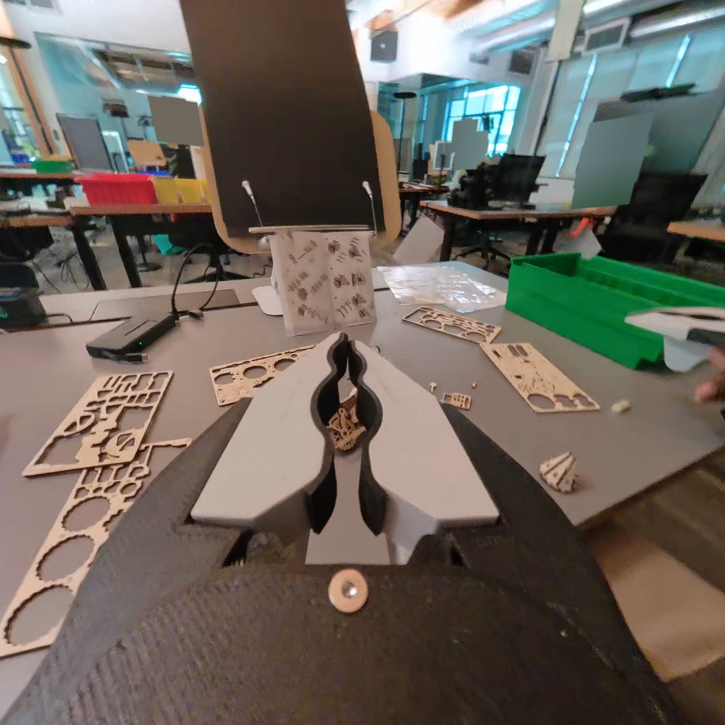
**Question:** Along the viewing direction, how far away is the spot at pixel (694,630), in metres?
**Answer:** Around 0.285 metres

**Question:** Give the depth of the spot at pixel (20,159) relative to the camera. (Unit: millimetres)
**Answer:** Around 3553 millimetres

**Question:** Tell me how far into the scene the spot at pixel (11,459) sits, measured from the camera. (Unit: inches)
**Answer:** Around 11.8 inches

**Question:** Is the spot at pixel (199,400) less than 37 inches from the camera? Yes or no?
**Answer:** Yes

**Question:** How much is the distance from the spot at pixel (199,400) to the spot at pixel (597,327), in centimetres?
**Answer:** Around 61.3 centimetres

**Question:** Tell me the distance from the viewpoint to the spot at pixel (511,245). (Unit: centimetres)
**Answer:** Around 487.0 centimetres

